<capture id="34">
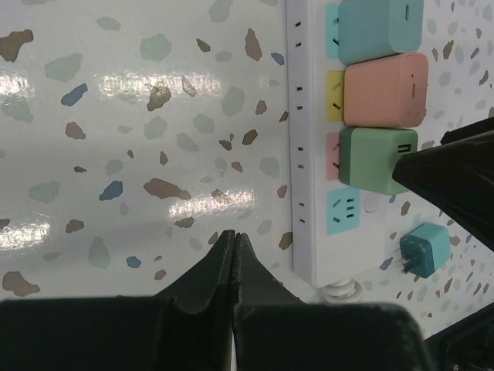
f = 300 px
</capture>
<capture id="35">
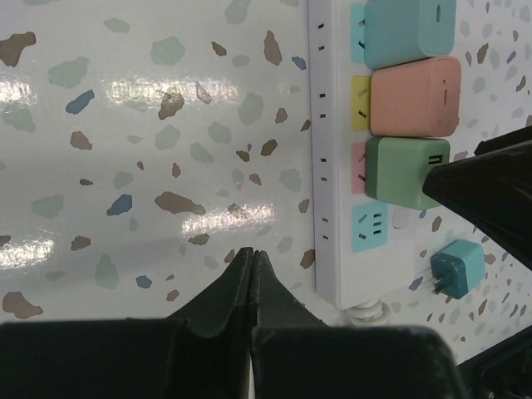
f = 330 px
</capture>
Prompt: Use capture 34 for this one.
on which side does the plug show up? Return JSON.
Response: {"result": "right"}

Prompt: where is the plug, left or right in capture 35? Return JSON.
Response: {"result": "right"}

